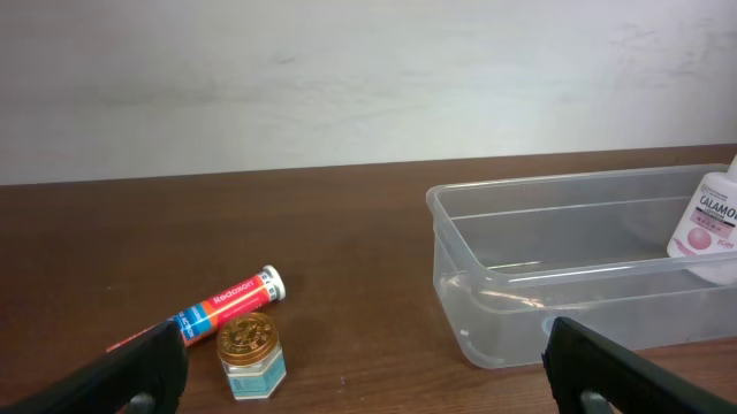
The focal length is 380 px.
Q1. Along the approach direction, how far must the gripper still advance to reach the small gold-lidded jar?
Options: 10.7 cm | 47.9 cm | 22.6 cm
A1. 10.7 cm

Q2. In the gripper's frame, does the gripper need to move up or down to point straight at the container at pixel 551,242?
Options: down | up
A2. down

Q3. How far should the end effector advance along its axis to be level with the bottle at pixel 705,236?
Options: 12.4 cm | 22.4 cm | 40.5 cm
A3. 22.4 cm

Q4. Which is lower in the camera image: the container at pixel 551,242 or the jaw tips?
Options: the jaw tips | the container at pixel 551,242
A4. the jaw tips

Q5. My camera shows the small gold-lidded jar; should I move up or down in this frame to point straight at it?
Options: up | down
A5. down

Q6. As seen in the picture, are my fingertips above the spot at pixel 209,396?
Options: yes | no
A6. yes

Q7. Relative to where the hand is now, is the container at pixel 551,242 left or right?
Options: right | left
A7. right

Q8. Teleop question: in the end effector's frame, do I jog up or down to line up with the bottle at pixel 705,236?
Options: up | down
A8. down

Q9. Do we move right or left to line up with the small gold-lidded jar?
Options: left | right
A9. left

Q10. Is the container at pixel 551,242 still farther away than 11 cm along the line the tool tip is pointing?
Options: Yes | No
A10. Yes

